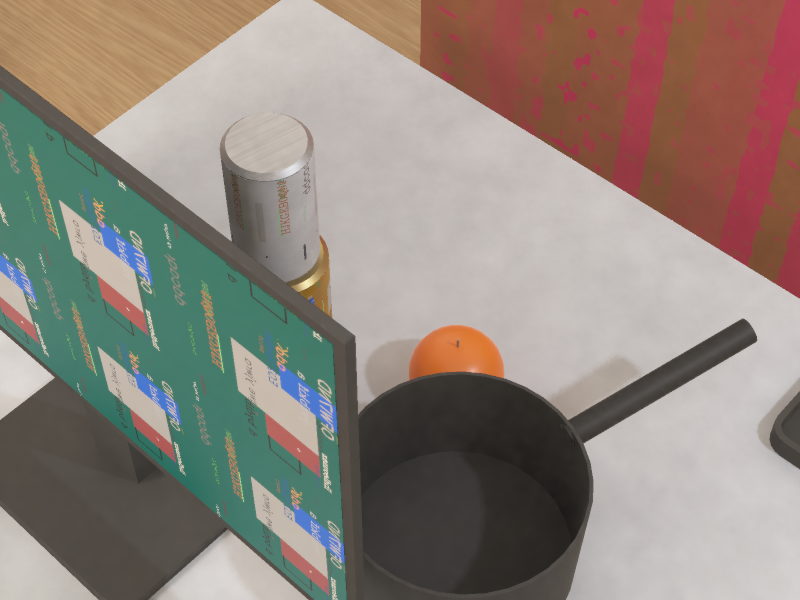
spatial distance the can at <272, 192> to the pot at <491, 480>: 0.36 m
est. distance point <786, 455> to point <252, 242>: 0.51 m
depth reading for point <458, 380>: 1.23 m
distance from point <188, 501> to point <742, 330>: 0.47 m
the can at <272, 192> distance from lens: 1.06 m
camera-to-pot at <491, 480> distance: 1.30 m
